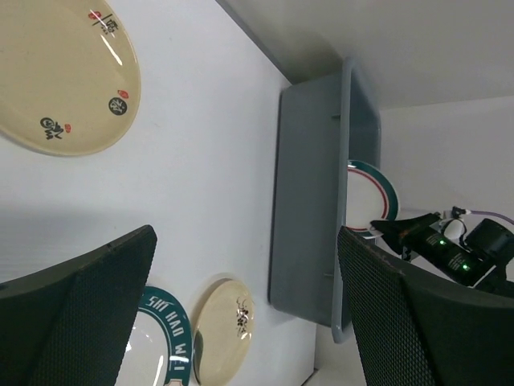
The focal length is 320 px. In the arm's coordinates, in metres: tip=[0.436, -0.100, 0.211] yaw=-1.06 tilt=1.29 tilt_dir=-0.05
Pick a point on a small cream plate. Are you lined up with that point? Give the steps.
Small cream plate: at (223, 330)
Where the gripper would land if lowered vertically: (29, 223)
Gap right in the image ≈ 0.270 m
Gap up in the image ≈ -0.164 m
Image right, in the arm's axes = (cos(yaw), sin(yaw)) = (cos(-1.06), sin(-1.06)) = (0.489, -0.872)
Image up, in the arm's axes = (-sin(yaw), cos(yaw)) = (0.872, 0.489)
Move = gap right × image right + gap up × image up = 0.270 × (0.489, -0.872) + (-0.164) × (0.872, 0.489) = (-0.011, -0.316) m
New position = tip + move = (0.436, -0.100) + (-0.011, -0.316) = (0.425, -0.416) m
Length of the move = √((-0.011)² + (-0.316)²) = 0.316 m
Lined up (within 0.02 m)? 0.316 ≥ 0.02, so no
